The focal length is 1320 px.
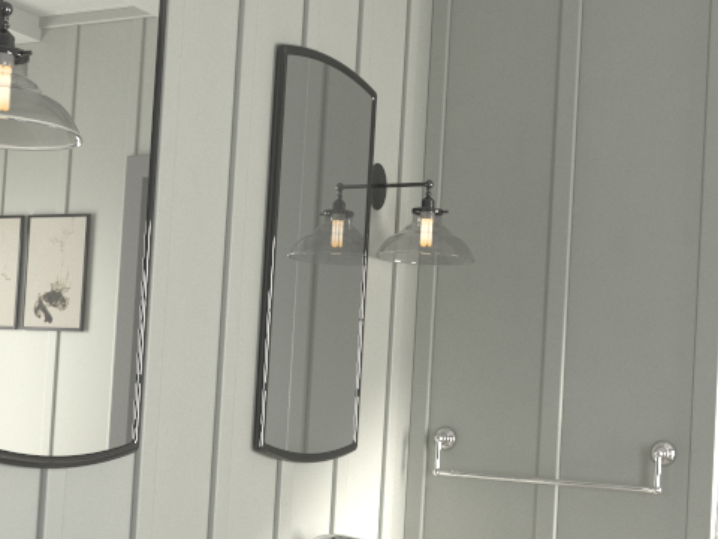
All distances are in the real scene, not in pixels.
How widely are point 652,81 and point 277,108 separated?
0.95 metres

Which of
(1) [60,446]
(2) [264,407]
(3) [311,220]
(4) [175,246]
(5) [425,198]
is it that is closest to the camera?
(1) [60,446]

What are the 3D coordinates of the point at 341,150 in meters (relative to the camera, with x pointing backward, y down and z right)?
(-2.96, -0.26, -0.04)

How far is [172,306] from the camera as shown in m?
2.42

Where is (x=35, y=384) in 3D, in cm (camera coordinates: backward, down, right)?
(-207, 18, -51)

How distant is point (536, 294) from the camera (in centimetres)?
320

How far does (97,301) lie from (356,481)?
1.05 metres

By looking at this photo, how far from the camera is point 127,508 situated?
2.30 metres

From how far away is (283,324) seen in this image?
274 centimetres

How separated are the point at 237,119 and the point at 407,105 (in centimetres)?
76

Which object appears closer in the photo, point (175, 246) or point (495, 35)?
point (175, 246)

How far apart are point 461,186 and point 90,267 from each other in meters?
1.35

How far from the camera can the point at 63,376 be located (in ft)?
6.99

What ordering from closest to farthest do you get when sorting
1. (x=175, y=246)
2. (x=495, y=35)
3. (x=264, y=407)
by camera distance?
(x=175, y=246) < (x=264, y=407) < (x=495, y=35)

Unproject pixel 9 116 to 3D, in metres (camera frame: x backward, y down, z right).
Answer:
(-1.74, -0.20, -0.45)

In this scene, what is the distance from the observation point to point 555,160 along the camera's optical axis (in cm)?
321

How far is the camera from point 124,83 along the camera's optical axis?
7.48ft

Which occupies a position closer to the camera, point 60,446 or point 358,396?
point 60,446

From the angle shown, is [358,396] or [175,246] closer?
[175,246]

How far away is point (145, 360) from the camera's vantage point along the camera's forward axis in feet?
7.67

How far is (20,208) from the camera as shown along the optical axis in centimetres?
205

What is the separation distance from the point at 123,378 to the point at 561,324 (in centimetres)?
125

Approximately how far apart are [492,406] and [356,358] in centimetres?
41
